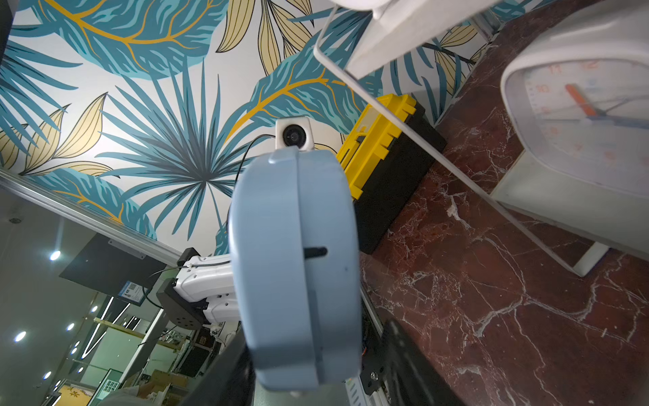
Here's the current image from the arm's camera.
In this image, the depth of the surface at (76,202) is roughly sixty-two centimetres.
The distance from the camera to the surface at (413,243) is forty-nine centimetres.
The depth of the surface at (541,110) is fifteen centimetres.
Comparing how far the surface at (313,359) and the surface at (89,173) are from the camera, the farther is the surface at (89,173).
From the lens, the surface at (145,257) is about seventy-nine centimetres away.
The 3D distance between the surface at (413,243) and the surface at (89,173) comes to eighty-three centimetres.
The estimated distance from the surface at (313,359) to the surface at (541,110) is twenty centimetres.
